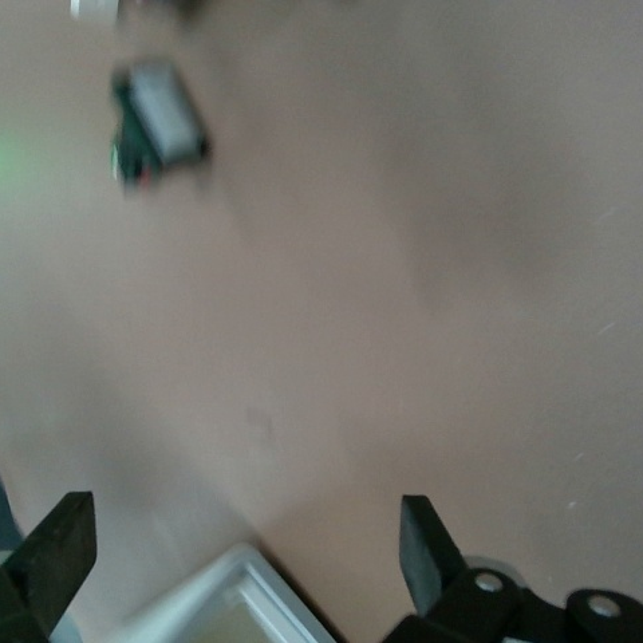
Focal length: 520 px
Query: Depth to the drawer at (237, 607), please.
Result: roughly 35.2 cm
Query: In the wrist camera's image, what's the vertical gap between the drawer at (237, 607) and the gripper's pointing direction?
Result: 14.5 cm down
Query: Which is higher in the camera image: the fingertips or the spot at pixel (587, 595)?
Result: the fingertips
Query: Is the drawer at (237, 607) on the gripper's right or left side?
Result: left
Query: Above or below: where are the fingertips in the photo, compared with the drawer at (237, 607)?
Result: above
